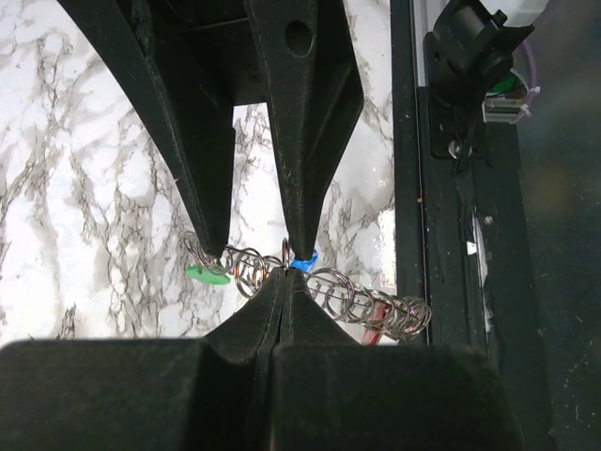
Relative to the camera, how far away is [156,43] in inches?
4.74

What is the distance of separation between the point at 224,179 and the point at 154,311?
317 mm

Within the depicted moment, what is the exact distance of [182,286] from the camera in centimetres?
43.2

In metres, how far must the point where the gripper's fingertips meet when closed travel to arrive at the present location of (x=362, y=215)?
0.319

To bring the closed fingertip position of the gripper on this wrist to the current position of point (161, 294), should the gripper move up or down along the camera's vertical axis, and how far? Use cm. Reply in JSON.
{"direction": "down", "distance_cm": 5.7}

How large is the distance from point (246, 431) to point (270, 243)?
38.9cm

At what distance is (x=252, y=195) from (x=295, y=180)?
0.341 m

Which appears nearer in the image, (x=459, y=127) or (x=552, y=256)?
(x=552, y=256)

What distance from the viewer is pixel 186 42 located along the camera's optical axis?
14.0cm

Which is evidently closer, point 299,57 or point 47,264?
point 299,57

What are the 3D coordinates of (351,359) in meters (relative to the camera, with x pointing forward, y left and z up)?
(0.033, -0.004, -0.011)

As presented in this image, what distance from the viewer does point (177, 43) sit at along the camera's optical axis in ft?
0.437

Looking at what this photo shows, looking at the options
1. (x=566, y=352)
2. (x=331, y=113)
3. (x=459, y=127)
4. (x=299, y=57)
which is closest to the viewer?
(x=299, y=57)

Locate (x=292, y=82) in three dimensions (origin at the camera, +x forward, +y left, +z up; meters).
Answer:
(0.114, 0.003, 0.046)

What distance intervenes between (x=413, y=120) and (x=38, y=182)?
50.2 cm

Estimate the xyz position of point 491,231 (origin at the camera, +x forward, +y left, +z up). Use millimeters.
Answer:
(446, -230, -2)

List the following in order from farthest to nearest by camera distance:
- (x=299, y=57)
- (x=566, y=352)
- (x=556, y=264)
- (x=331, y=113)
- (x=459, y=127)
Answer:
(x=459, y=127) > (x=556, y=264) > (x=566, y=352) > (x=331, y=113) > (x=299, y=57)

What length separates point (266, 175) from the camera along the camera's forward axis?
0.472m

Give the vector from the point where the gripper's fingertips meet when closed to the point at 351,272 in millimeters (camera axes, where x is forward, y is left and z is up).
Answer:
(286, -64, -31)

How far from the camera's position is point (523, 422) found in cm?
38.6

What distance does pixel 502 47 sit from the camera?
375 mm

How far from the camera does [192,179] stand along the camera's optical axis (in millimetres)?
139

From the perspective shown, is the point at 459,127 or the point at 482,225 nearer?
the point at 482,225

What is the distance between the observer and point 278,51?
0.110 m

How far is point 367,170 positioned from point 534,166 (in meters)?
0.216

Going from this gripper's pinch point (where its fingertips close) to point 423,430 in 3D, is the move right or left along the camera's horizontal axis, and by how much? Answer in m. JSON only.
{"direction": "right", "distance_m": 0.016}

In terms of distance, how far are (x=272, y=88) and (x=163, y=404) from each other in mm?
105
